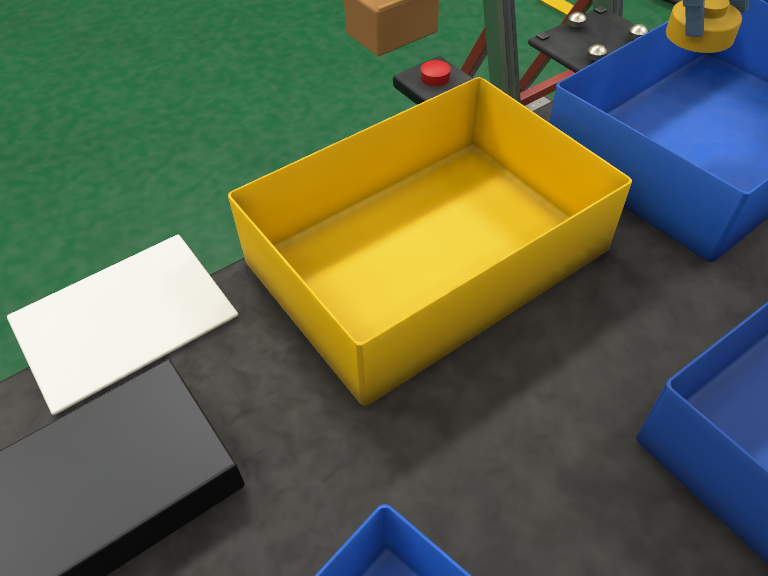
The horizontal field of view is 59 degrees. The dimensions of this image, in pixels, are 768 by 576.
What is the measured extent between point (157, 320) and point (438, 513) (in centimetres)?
47.2

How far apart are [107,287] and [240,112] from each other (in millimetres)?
1724

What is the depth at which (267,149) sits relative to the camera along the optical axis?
2432 millimetres

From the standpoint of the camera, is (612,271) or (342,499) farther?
(612,271)

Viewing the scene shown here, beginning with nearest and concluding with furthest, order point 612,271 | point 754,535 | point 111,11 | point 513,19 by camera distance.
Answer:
point 754,535 < point 612,271 < point 513,19 < point 111,11

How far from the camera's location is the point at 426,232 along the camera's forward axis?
3.470ft

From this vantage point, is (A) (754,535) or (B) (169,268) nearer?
(A) (754,535)

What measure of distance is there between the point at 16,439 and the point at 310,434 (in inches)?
14.55

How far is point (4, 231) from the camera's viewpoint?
2195 mm

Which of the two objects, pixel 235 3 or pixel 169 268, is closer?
pixel 169 268

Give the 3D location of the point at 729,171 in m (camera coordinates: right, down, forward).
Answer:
(0.579, -0.195, 1.132)

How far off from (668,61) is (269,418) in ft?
3.26

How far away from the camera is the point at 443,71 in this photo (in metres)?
1.26

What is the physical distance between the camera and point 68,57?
2.85 m

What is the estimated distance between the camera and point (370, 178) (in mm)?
1082

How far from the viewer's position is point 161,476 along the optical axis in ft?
2.46

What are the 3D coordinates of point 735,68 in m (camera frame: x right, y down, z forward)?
(0.687, -0.429, 1.321)

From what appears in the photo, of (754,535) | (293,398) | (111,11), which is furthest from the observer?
(111,11)

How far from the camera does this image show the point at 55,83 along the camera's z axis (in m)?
2.73

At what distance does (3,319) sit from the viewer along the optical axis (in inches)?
77.29

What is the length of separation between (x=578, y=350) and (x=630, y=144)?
33.1 centimetres

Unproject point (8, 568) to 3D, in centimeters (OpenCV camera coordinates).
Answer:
(-38.3, 28.6, 68.9)

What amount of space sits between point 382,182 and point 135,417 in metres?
0.54
